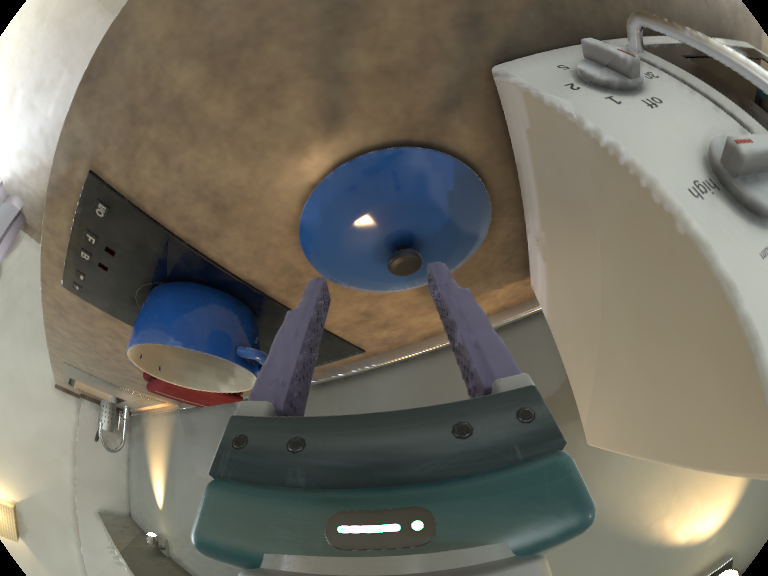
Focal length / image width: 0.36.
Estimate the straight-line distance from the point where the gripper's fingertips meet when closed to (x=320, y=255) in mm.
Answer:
120

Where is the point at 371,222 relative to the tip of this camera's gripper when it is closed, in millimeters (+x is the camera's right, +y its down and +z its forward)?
(-7, -52, 64)

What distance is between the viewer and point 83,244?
0.189 m

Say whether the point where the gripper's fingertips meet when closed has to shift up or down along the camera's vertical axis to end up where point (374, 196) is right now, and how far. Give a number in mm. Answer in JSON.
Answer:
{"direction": "up", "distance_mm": 70}

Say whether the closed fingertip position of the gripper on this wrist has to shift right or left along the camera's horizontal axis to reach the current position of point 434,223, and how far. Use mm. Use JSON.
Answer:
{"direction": "right", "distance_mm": 49}

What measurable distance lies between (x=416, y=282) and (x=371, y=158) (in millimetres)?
165

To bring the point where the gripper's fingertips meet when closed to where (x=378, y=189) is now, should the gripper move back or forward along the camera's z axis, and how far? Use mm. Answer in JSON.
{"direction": "forward", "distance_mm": 42}

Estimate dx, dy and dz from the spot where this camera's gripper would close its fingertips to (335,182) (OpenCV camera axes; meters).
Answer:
(-0.035, -0.080, 0.039)

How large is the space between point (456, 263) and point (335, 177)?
16.9 cm

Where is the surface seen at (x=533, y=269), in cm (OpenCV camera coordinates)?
(18.9, -2.3, 31.5)

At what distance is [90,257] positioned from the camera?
8.11 inches

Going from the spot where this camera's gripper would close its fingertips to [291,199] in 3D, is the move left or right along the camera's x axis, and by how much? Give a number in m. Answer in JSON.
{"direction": "left", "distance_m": 0.078}

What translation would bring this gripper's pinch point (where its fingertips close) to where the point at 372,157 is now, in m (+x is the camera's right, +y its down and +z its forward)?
(-0.005, -0.096, 0.027)

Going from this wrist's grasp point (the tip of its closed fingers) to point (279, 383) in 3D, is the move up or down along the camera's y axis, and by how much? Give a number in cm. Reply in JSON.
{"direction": "down", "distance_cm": 3.6}

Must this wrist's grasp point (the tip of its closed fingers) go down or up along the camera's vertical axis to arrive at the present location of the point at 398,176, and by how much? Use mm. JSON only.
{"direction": "up", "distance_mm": 84}

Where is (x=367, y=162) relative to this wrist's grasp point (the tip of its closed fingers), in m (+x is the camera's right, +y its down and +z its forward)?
(-0.009, -0.093, 0.029)

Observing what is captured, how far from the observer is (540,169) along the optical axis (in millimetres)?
156

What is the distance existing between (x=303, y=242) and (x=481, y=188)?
17.5cm

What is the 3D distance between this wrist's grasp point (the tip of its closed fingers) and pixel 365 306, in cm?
22.4

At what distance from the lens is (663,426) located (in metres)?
0.073
